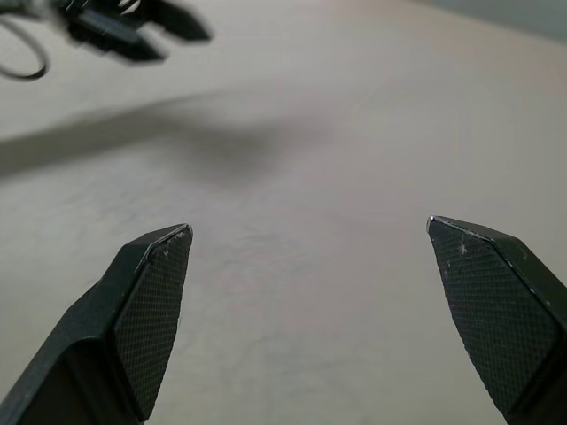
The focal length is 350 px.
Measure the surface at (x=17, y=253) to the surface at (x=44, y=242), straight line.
approx. 0.6 inches
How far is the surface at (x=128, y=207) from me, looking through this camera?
approx. 9.4 inches
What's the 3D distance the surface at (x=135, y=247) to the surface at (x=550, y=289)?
approx. 3.2 inches
